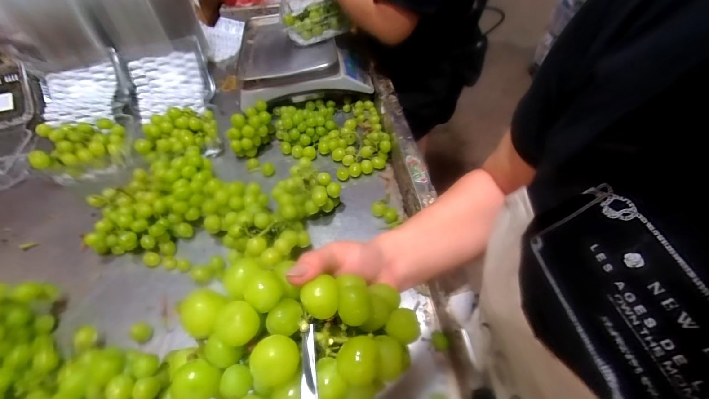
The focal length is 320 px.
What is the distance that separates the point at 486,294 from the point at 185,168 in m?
0.579

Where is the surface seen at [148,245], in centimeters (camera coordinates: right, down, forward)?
(-35.6, 7.9, 54.9)

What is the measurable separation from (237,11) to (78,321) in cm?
96.4

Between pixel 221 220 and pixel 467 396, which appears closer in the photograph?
pixel 467 396

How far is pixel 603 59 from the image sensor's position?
0.189 meters

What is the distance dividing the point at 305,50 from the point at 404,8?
302 millimetres

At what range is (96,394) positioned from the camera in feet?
1.157

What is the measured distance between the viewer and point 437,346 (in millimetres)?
442

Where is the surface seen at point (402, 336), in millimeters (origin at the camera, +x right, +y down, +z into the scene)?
(32, 91, 209)

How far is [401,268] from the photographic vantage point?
27.9cm

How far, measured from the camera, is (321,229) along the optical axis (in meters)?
0.582

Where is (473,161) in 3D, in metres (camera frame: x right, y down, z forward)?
(0.745, -0.235, 1.987)

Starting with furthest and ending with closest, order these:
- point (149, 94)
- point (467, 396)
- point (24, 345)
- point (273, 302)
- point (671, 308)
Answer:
1. point (149, 94)
2. point (24, 345)
3. point (467, 396)
4. point (273, 302)
5. point (671, 308)

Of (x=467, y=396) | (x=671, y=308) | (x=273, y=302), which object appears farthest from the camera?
(x=467, y=396)

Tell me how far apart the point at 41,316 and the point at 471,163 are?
6.520 ft

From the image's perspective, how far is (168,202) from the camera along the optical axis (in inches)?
23.23

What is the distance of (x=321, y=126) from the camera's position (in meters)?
0.700

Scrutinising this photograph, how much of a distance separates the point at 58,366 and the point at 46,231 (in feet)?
1.140

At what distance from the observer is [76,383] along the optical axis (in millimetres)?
352

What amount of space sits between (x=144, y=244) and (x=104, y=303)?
10.8 centimetres

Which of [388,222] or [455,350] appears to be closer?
[455,350]

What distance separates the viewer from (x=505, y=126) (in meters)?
2.349
